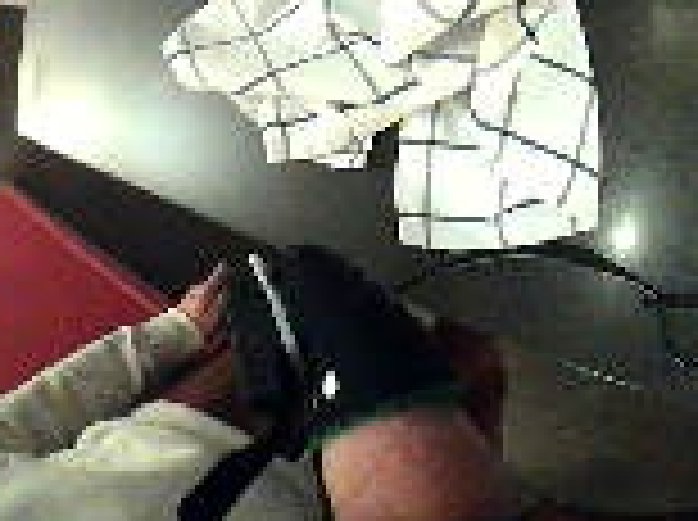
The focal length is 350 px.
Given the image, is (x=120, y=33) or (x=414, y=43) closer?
(x=414, y=43)

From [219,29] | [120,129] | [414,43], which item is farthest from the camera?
[120,129]

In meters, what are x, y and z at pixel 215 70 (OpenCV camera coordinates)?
(-0.095, -0.145, 0.228)

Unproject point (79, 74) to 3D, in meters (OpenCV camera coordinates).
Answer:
(-0.370, -0.260, 0.347)

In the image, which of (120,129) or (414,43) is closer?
(414,43)

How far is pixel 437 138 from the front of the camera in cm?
25.0

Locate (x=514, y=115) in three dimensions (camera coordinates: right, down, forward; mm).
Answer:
(112, -86, 216)

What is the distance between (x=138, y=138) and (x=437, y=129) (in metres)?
0.330

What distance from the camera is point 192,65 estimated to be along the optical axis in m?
0.228

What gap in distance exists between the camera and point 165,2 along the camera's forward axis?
0.901ft

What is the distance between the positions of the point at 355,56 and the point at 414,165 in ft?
0.291

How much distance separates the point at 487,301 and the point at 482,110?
0.474ft

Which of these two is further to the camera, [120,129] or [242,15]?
[120,129]

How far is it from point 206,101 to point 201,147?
1.87 inches

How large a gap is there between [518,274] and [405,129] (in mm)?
138

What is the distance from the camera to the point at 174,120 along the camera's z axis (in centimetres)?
32.0

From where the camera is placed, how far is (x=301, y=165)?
293 mm

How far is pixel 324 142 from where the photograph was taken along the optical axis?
0.855 feet

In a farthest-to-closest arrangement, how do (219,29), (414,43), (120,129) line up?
(120,129), (219,29), (414,43)

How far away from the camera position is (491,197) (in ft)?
0.825

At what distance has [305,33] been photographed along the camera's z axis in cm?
23.4

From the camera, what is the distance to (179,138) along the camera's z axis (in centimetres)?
32.5

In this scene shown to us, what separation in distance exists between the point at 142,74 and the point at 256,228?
0.229 metres
